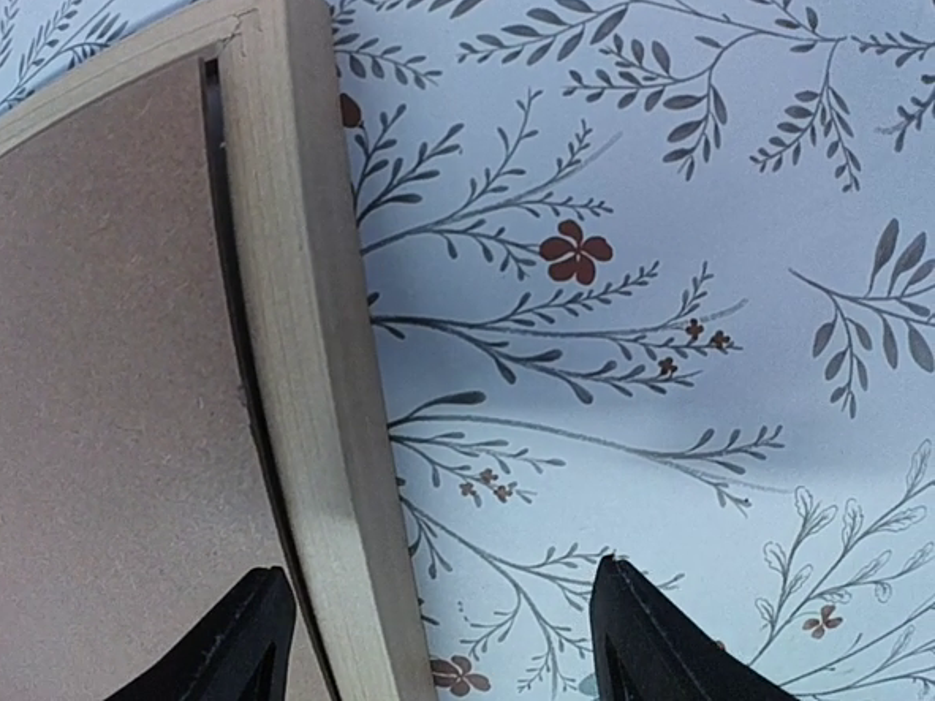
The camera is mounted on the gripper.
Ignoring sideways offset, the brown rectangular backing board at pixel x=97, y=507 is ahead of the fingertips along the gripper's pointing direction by 2.7 centimeters.
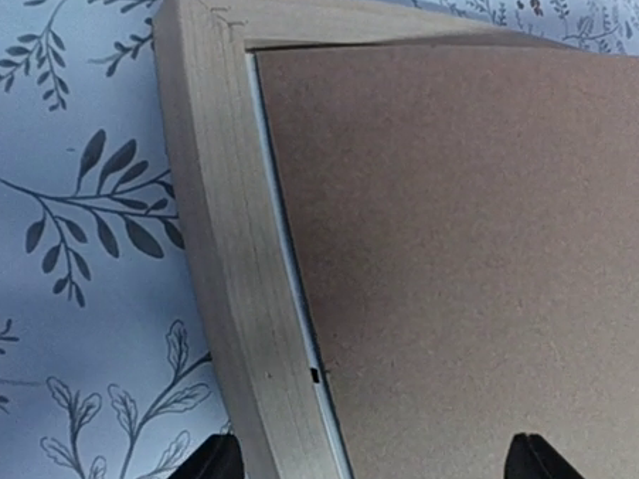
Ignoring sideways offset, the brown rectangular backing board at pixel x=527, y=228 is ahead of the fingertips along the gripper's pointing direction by 9.0 centimeters.
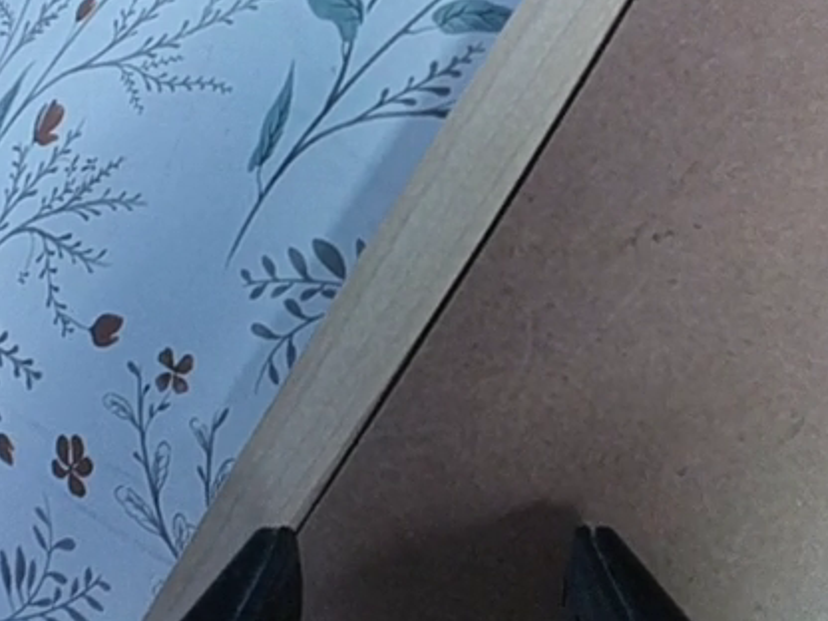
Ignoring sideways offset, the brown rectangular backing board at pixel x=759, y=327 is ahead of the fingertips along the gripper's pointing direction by 2.0 centimeters.
